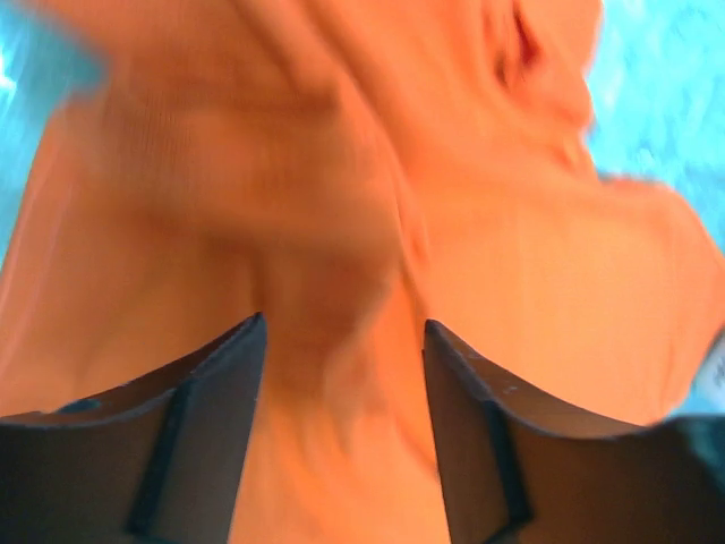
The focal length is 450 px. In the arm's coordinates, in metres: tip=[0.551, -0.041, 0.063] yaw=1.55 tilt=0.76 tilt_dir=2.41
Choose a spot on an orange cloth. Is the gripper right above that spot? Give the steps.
Orange cloth: pixel (354, 170)
Spot straight below the gripper: (300, 294)
Gap right in the picture: about 0.021 m
Gap up in the picture: about 0.048 m
Picture right, in the arm's axes = (cos(yaw), sin(yaw)) = (cos(1.55), sin(1.55)) = (0.021, 1.000)
Picture up, in the arm's axes = (-sin(yaw), cos(yaw)) = (-1.000, 0.021)
Move = gap right * picture right + gap up * picture up = 0.021 * (0.021, 1.000) + 0.048 * (-1.000, 0.021) = (-0.048, 0.022) m
Goal = tip + move = (0.551, -0.041) + (-0.048, 0.022) = (0.503, -0.019) m
Length of the move = sqrt((-0.048)^2 + 0.022^2) = 0.053 m
Lined up (within 0.02 m)? 0.053 >= 0.02, so no
